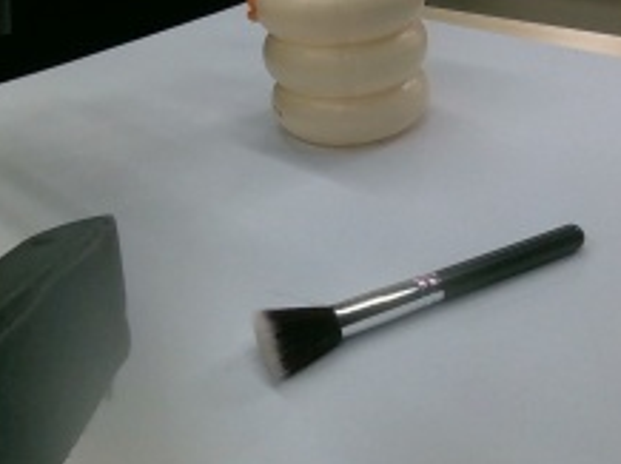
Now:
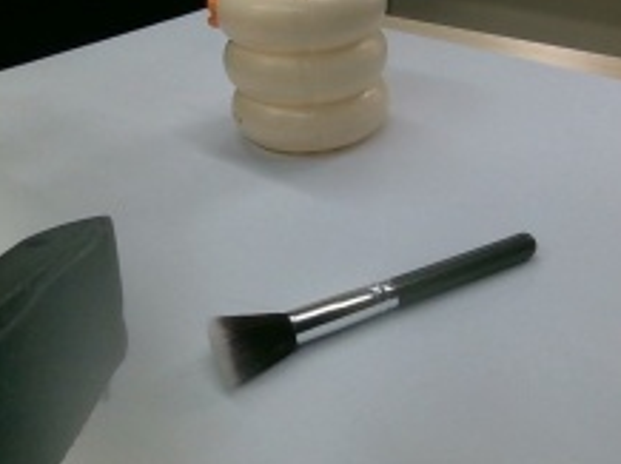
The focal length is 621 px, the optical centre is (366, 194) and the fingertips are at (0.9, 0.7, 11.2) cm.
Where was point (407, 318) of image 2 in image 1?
[452, 312]
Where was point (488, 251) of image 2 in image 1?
[536, 243]
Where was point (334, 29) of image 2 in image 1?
[374, 21]
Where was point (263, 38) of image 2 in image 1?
[303, 31]
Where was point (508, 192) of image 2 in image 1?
[551, 183]
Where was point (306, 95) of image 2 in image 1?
[346, 87]
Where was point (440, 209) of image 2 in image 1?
[483, 200]
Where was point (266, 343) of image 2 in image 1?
[311, 336]
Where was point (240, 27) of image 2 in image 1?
[280, 20]
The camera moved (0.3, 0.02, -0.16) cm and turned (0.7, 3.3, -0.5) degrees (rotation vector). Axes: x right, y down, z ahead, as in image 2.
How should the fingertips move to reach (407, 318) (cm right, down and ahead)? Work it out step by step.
Same point in image 1: (452, 312)
Lens distortion: small
Without the rotation = (452, 312) rotated by (-0.7, -3.3, 0.5) degrees = (415, 320)
Disparity in x = 415 - 407 = 8 px, too small to triangulate
Depth ≈ 25.4 cm
Right of the camera = (x - centre x) · depth / focal length = (407 - 366) · 25.4 / 621 = 1.7 cm
Down from the camera = (y - centre y) · depth / focal length = (318 - 194) · 25.4 / 621 = 5.1 cm
From the fingertips = (right, down, depth) - fingertips = (1.7, 5.1, 25.4) - (0.9, 0.7, 11.2) = (0.8, 4.4, 14.2) cm
Between the fingers? no
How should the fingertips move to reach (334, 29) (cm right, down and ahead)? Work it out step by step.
Same point in image 1: (374, 21)
Lens distortion: small
Without the rotation = (374, 21) rotated by (-0.7, -3.3, 0.5) degrees = (340, 29)
Disparity in x = 340 - 334 = 6 px, too small to triangulate
Depth ≈ 34.3 cm
Right of the camera = (x - centre x) · depth / focal length = (334 - 366) · 34.3 / 621 = -1.8 cm
Down from the camera = (y - centre y) · depth / focal length = (29 - 194) · 34.3 / 621 = -9.1 cm
From the fingertips = (right, down, depth) - fingertips = (-1.8, -9.1, 34.3) - (0.9, 0.7, 11.2) = (-2.7, -9.8, 23.1) cm
Between the fingers? no
